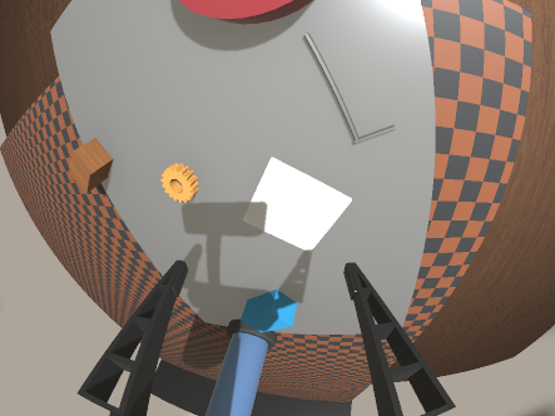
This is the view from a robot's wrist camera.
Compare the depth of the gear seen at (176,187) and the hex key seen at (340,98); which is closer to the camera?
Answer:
The hex key.
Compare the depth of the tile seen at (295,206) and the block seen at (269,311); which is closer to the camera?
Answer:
The tile.
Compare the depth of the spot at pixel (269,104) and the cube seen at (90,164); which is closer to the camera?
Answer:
The spot at pixel (269,104).
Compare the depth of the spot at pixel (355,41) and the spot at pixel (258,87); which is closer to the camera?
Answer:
The spot at pixel (355,41).
